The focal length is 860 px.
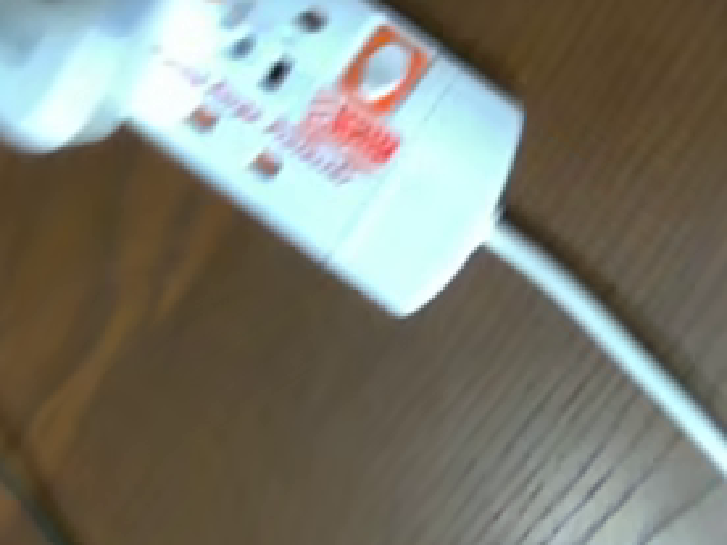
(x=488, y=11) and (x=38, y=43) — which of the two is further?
(x=488, y=11)

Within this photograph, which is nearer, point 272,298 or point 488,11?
point 488,11

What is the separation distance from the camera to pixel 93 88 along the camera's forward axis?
0.706ft

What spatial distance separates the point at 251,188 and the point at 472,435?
0.339ft

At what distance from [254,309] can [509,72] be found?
107 mm

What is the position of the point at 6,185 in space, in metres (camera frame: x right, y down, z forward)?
(-0.117, -0.029, 0.278)

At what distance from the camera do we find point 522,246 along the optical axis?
9.72 inches

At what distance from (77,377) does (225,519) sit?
0.07 m

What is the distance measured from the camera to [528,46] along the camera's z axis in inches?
9.46

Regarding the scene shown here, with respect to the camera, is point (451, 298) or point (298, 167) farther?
point (451, 298)

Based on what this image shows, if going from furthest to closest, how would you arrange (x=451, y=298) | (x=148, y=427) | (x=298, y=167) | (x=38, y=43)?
(x=148, y=427)
(x=451, y=298)
(x=298, y=167)
(x=38, y=43)

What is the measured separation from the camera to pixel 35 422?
0.29 metres

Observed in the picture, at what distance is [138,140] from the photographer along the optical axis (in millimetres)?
266

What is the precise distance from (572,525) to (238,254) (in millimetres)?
134

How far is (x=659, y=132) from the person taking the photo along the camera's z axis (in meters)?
0.24

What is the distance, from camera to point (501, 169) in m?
0.22

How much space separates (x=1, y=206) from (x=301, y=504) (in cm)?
14.0

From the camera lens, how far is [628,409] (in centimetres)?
25.7

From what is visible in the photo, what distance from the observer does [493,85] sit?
24.4 cm

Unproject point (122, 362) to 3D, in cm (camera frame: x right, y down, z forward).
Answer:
(-8.0, 3.0, 28.4)

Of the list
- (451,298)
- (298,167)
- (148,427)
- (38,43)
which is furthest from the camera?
(148,427)

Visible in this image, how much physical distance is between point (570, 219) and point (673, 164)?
3.2 cm

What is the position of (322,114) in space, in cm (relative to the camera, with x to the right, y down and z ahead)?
(-1.1, -4.2, 22.7)
